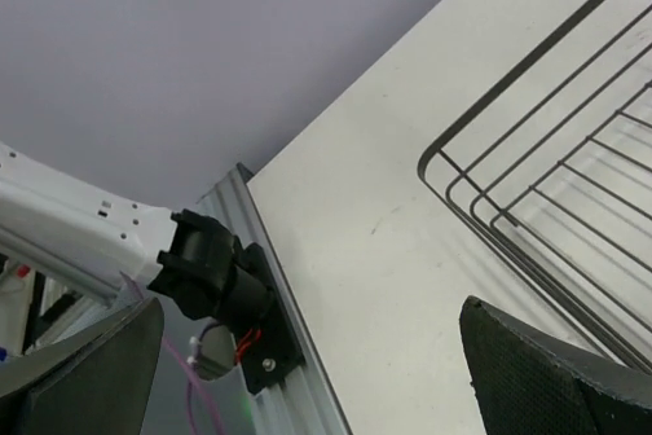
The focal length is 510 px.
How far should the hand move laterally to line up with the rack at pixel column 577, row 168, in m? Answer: 0.225 meters right.
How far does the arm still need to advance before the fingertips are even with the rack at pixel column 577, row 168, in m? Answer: 0.236 meters.
